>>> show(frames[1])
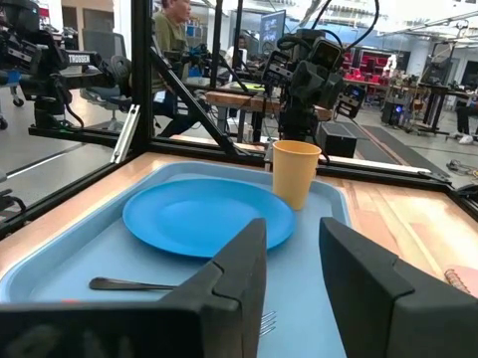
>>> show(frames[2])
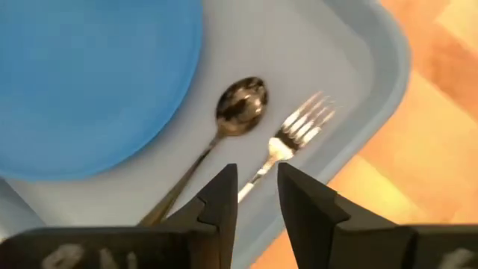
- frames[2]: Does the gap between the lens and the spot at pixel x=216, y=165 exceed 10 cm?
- Yes.
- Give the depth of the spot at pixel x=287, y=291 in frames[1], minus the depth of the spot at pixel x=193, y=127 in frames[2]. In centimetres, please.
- 14.3 cm.
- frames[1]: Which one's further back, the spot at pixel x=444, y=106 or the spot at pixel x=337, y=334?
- The spot at pixel x=444, y=106.
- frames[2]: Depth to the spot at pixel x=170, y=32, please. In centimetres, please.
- 21.3 cm.
